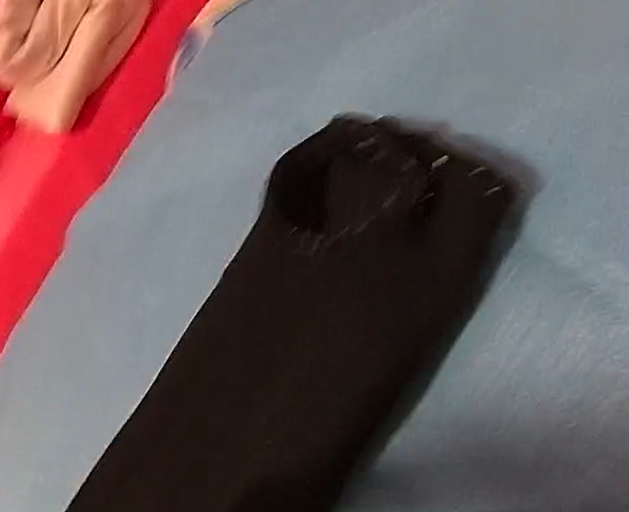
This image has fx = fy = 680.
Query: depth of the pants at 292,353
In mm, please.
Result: 201
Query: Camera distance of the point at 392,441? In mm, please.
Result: 165
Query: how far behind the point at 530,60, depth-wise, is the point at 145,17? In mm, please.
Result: 637
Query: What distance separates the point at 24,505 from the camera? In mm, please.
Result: 295
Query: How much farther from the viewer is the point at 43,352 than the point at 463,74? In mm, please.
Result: 152
